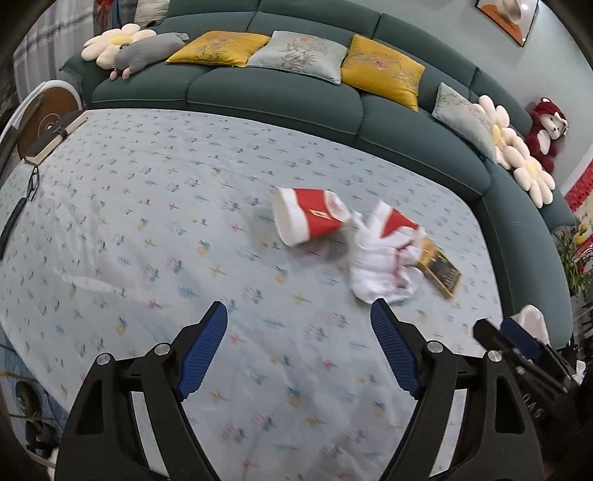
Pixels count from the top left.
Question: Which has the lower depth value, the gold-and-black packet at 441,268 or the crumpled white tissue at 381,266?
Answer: crumpled white tissue

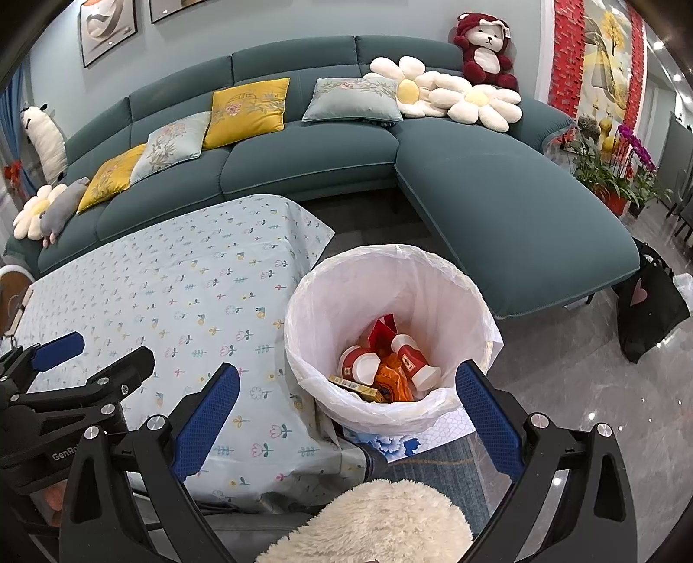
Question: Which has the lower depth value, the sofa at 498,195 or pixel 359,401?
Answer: pixel 359,401

